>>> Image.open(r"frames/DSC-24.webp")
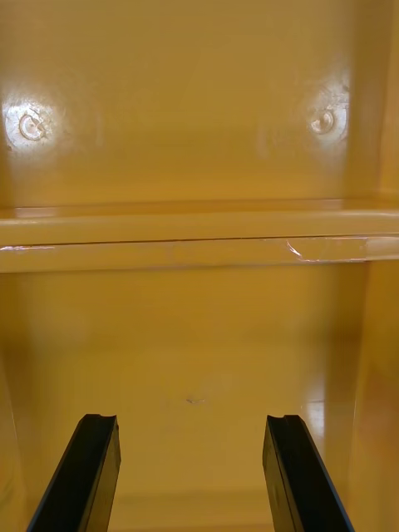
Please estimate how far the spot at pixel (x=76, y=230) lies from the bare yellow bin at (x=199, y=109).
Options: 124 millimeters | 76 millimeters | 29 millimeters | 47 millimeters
124 millimeters
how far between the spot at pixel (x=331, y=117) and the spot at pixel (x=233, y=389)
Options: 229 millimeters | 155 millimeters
229 millimeters
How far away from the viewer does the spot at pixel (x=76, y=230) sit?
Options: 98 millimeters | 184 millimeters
184 millimeters
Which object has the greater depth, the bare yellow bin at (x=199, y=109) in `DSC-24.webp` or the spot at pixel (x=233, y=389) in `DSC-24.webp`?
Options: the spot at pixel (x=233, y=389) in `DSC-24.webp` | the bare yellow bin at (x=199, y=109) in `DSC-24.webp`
the spot at pixel (x=233, y=389) in `DSC-24.webp`
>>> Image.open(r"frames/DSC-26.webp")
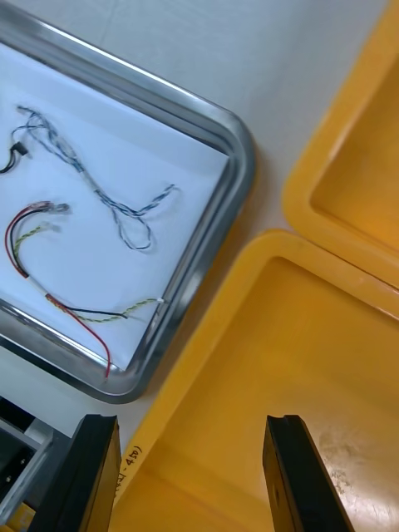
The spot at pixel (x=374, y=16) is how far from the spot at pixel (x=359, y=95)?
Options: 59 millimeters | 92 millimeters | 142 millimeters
92 millimeters
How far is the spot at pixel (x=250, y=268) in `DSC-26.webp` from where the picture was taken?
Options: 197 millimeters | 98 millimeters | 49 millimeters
197 millimeters
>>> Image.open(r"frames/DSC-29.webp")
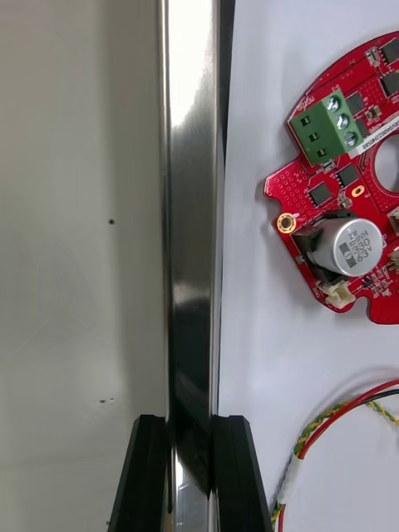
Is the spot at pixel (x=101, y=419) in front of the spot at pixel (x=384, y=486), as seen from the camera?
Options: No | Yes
Yes
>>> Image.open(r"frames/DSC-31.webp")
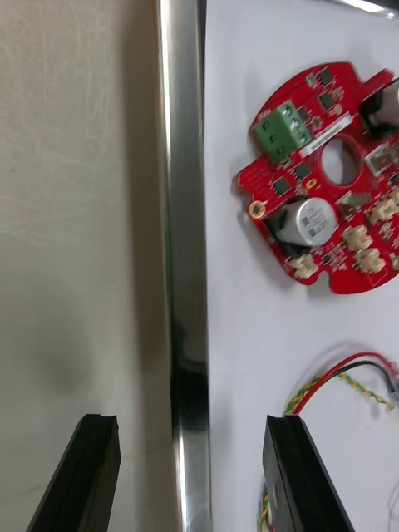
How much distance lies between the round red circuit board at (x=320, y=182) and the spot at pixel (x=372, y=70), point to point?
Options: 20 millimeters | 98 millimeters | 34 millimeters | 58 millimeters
58 millimeters
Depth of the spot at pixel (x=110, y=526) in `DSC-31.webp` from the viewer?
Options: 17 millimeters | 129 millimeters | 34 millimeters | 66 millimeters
129 millimeters
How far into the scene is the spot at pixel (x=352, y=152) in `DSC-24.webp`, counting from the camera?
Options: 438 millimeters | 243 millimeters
243 millimeters
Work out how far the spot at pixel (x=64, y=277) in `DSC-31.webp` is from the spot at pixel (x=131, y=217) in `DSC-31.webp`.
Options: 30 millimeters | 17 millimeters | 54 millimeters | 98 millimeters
30 millimeters
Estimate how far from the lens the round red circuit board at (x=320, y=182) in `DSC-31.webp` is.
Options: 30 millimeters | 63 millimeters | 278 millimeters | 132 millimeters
132 millimeters
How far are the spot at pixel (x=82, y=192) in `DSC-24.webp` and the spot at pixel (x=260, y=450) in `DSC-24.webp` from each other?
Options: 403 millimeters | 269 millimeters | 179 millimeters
269 millimeters
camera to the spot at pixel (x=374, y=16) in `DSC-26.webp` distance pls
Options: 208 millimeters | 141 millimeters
208 millimeters
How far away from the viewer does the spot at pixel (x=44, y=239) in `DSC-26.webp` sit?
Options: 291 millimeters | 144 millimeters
291 millimeters
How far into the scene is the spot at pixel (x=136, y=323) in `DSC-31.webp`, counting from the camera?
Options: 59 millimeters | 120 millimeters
120 millimeters
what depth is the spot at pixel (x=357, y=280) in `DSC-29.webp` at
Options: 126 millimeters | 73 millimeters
126 millimeters
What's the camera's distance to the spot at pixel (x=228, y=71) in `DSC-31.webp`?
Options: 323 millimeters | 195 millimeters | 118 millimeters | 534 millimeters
118 millimeters
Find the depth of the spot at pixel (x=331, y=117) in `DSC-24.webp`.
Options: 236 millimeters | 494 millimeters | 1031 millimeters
236 millimeters
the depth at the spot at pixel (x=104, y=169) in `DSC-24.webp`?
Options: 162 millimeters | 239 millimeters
239 millimeters
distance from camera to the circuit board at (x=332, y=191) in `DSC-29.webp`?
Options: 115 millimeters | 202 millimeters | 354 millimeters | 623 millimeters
115 millimeters
